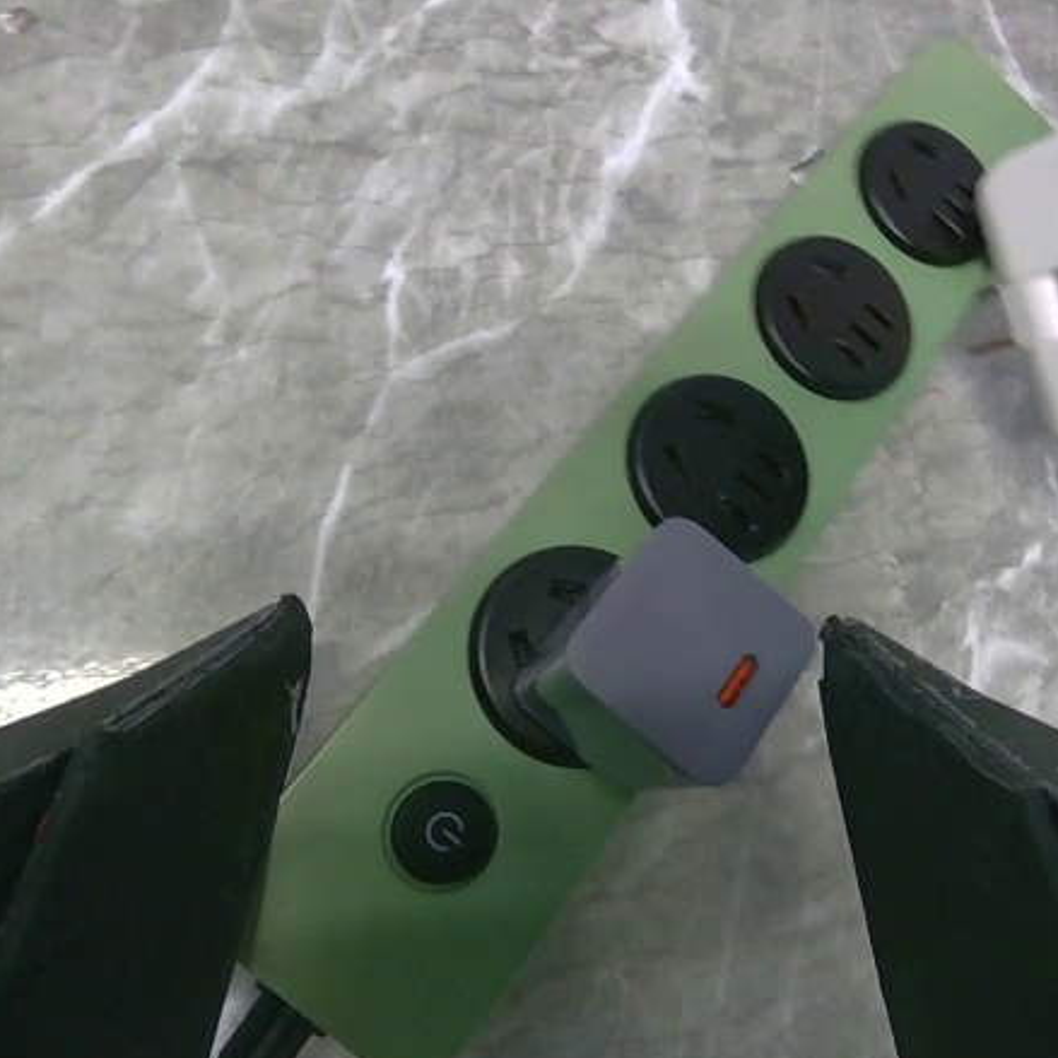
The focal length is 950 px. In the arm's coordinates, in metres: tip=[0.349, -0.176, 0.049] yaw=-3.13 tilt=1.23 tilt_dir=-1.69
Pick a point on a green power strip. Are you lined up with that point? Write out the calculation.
Green power strip: pixel (398, 962)
Going straight down, the gripper lands at: (564, 633)
Offset right in the image ~ -0.021 m
Offset up in the image ~ -0.049 m
Image right, in the arm's axes = (cos(yaw), sin(yaw)) = (cos(-3.13), sin(-3.13)) = (-1.000, -0.012)
Image up, in the arm's axes = (-sin(yaw), cos(yaw)) = (0.012, -1.000)
Move = offset right * image right + offset up * image up = -0.021 * (-1.000, -0.012) + (-0.049) * (0.012, -1.000) = (0.020, 0.049) m
Goal = tip + move = (0.349, -0.176) + (0.020, 0.049) = (0.369, -0.127) m
Distance to move = sqrt(0.020**2 + 0.049**2) = 0.053 m
Lined up (within 0.02 m)? 0.053 >= 0.02, so no
